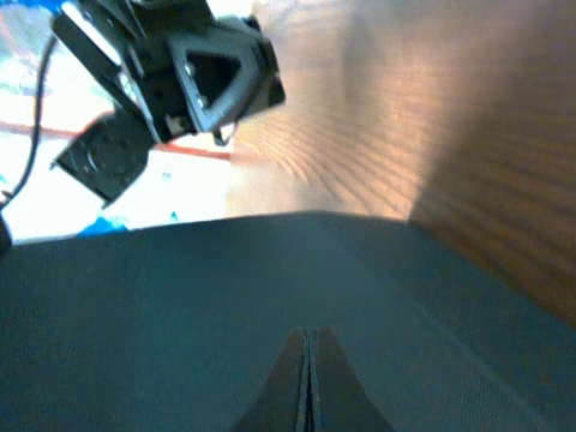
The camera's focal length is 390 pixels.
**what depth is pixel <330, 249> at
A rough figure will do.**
About 0.23 m

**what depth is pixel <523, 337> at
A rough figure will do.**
About 0.17 m

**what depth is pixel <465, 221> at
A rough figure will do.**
About 0.24 m

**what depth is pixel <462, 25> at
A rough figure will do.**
About 0.26 m

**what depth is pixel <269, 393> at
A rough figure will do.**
About 0.07 m

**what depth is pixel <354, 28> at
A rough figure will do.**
About 0.40 m

